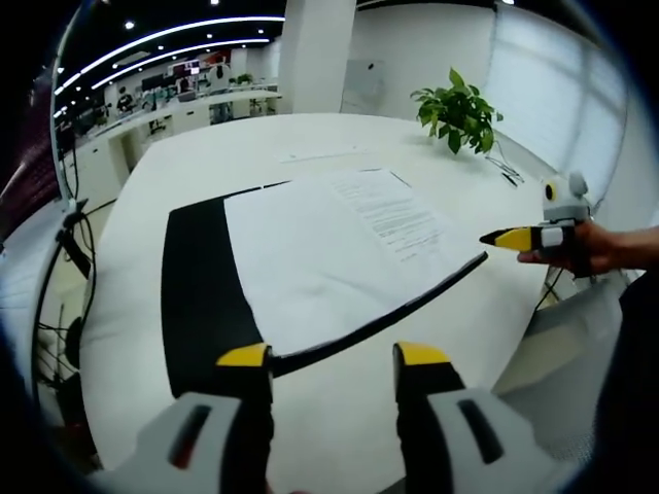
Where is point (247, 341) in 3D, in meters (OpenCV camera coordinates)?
(-0.083, 0.093, 0.189)

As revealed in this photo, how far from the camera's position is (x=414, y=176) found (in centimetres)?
51.1

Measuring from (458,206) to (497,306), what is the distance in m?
0.266

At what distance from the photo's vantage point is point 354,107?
10.124ft

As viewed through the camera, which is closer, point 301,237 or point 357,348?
point 357,348

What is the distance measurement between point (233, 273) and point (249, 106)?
16.790ft

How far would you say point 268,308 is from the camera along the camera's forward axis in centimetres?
21.5

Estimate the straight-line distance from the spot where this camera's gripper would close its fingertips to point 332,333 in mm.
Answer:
90

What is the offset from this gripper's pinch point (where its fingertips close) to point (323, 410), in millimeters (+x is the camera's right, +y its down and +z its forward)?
(-10, 85, 36)

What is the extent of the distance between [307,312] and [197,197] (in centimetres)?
31.5

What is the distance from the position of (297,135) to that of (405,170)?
1.235 feet

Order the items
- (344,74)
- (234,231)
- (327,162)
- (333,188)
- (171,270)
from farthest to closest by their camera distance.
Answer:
(344,74)
(327,162)
(333,188)
(234,231)
(171,270)

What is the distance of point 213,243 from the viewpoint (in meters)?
0.275

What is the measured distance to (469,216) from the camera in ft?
1.342

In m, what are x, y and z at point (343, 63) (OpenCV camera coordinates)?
(0.159, -2.503, 2.172)

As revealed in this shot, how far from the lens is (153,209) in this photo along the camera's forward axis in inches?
12.48

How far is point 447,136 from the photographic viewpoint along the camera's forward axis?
2.439 ft

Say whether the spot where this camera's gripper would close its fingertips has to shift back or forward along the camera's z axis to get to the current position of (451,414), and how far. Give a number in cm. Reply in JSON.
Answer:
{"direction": "back", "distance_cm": 7.1}

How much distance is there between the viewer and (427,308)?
23.9cm

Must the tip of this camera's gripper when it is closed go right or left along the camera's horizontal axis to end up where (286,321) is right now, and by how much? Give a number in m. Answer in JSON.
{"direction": "left", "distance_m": 0.049}

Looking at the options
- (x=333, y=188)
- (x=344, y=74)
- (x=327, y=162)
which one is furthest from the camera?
(x=344, y=74)

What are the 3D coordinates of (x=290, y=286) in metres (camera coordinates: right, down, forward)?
(-0.046, 0.045, 0.238)

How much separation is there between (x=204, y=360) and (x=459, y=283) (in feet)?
1.090

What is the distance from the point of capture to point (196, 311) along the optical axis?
0.657ft

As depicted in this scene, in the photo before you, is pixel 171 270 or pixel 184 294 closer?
pixel 184 294

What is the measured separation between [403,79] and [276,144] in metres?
2.772

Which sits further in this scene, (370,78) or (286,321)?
(370,78)
